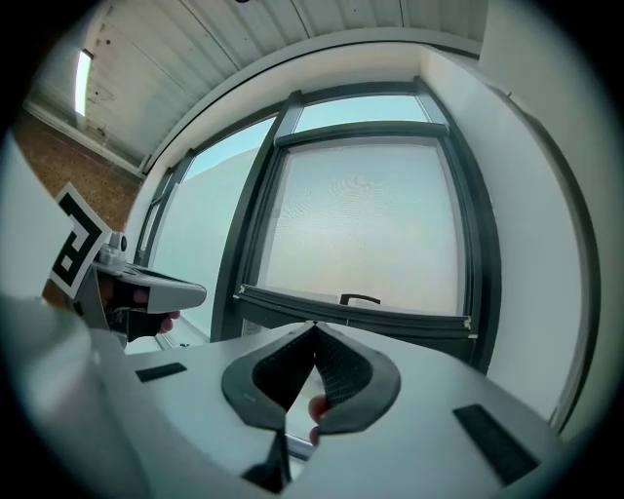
(1) depth of the spot at [214, 203]
In cm, please.
Solution: Its depth is about 86 centimeters.
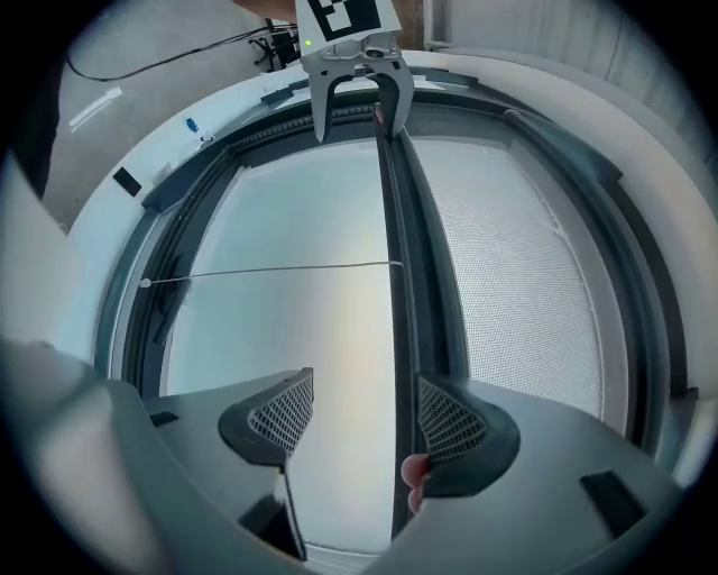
(2) depth of the spot at [265, 182]
In cm, please.
Solution: Its depth is about 34 centimeters.
